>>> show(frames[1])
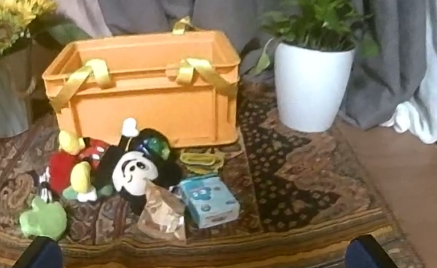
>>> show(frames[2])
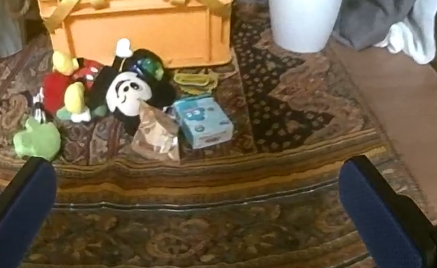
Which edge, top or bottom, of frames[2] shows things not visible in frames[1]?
bottom
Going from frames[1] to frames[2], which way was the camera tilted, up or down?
down
